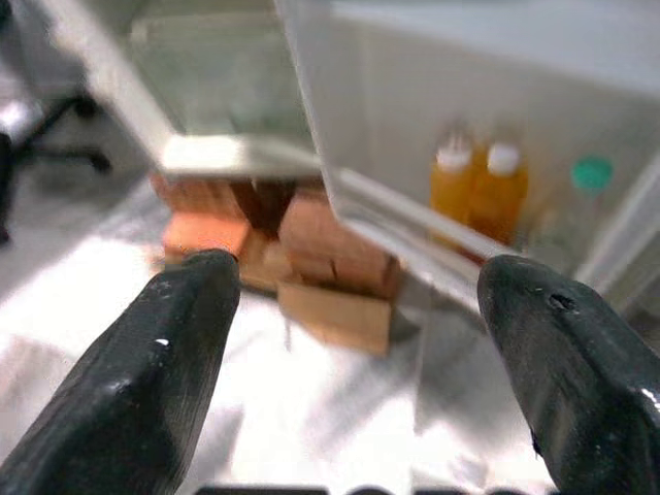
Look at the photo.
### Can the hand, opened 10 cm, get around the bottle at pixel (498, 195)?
Yes.

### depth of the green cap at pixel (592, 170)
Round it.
34 cm.

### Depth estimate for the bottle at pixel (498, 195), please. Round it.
43 cm.

